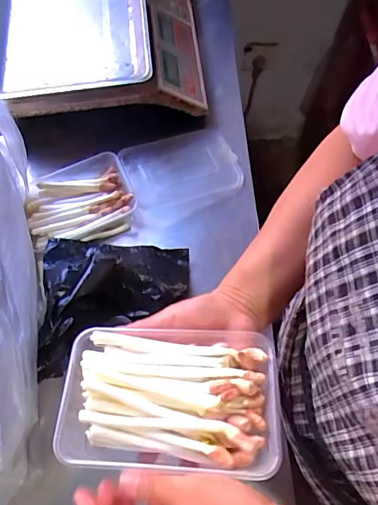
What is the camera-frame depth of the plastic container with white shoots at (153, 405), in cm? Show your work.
Edge pixels: (62, 392), (278, 408)
True size across the line of sight ≈ 17.4 cm
Size in pixels = √((278 − 62)² + (408 − 392)²) = 217 px
Focal length ≈ 440 px
Depth = focal length × true size / size in pixels = 440 × 17.4 / 217 = 35.3 cm
